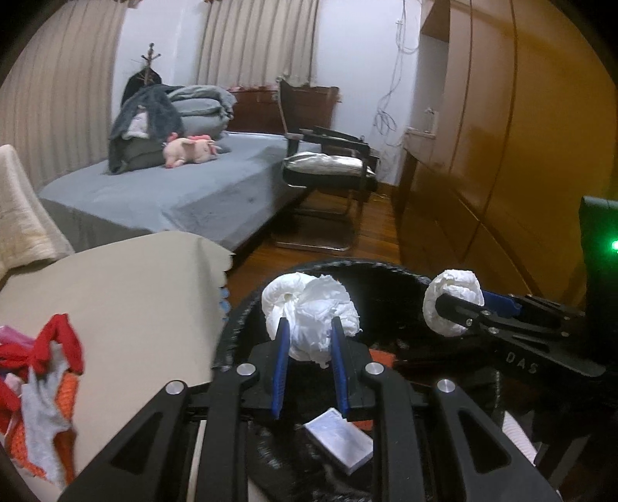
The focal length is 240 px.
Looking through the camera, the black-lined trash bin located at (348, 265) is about 34.5 cm away.
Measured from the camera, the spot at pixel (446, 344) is 28.0 cm away.
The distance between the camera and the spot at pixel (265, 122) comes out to 217.4 cm.
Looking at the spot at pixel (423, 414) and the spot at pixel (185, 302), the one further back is the spot at pixel (185, 302).
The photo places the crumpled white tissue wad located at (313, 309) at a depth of 12.5 cm.
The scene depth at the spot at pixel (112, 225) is 57.3 cm.
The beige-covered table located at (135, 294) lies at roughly 26.4 cm from the camera.
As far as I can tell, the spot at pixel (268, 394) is 7.0 cm from the camera.
